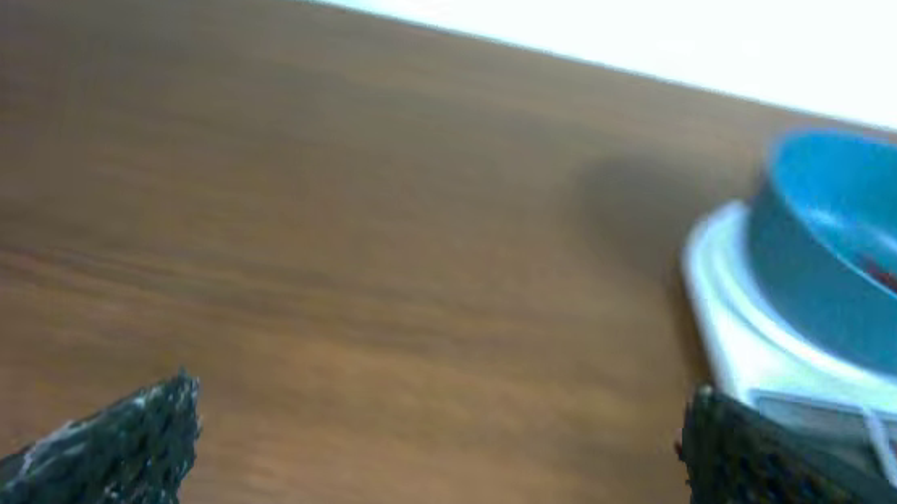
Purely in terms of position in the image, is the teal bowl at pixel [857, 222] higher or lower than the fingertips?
The teal bowl at pixel [857, 222] is higher in the image.
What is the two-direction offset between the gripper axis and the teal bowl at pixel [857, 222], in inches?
The sideways and vertical offset from the gripper's axis to the teal bowl at pixel [857, 222] is 11.1 inches to the right and 3.2 inches down.
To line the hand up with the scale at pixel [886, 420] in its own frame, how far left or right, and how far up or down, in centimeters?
The in-plane displacement from the gripper axis to the scale at pixel [886, 420] amounts to 24.0 centimeters to the right and 14.8 centimeters down.
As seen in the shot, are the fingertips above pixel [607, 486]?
Yes.
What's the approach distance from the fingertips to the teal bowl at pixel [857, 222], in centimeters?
Looks like 25.6 centimeters.
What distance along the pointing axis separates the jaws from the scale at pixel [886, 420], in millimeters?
Something like 140 millimeters.
